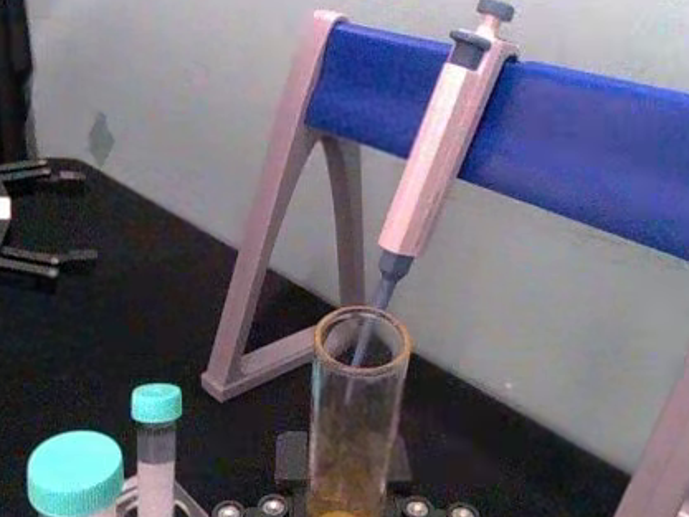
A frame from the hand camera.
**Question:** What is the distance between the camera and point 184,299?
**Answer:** approx. 23.5 inches

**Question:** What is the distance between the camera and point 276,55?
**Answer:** approx. 23.7 inches

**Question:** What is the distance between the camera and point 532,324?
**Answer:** approx. 19.4 inches

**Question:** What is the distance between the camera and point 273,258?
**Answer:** approx. 26.6 inches

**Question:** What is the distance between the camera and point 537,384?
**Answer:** approx. 19.8 inches

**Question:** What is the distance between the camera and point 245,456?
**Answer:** approx. 16.9 inches

